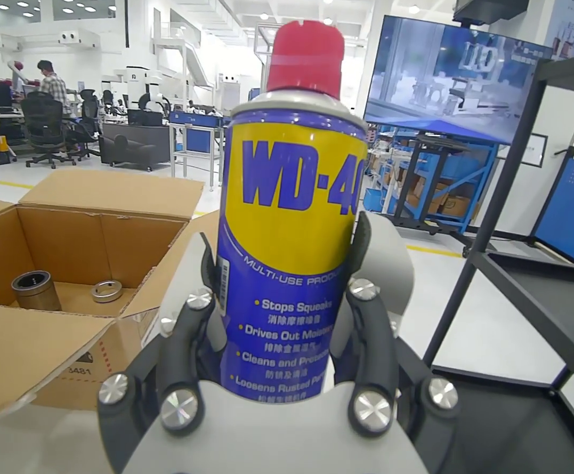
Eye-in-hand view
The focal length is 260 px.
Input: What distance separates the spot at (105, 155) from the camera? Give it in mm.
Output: About 3720 mm
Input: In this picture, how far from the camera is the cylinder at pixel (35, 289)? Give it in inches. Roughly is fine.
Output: About 14 in
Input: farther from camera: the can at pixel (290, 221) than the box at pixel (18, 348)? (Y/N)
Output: N
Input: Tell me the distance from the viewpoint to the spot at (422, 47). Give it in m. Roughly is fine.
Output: About 2.26 m
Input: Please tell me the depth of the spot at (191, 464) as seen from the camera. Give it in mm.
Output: About 49 mm
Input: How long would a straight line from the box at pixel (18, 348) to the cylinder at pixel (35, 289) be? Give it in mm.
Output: About 240 mm
